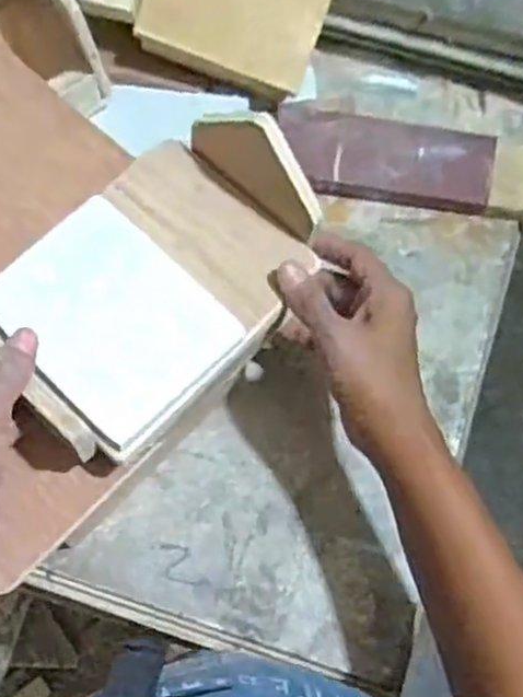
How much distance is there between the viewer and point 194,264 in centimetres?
44.0

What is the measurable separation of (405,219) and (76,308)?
275 millimetres

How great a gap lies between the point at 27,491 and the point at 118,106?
0.294 m

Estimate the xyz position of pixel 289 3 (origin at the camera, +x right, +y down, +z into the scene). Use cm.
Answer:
(1.3, -23.0, 58.1)

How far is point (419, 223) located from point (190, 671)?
365mm

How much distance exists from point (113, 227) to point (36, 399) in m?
0.116

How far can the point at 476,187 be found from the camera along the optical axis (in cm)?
58.0

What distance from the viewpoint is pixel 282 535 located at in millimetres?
487

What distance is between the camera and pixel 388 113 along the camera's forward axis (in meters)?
0.627

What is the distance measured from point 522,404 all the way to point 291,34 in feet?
3.223

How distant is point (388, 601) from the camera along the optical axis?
47.4cm

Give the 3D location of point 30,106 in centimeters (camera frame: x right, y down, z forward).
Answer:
(-15.8, -15.8, 52.7)

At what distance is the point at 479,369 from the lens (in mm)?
550

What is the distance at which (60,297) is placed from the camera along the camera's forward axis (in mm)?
429

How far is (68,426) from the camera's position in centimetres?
36.5

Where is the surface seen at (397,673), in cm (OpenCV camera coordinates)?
(8.3, 20.1, 45.8)

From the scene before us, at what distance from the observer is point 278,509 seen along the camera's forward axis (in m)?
0.493
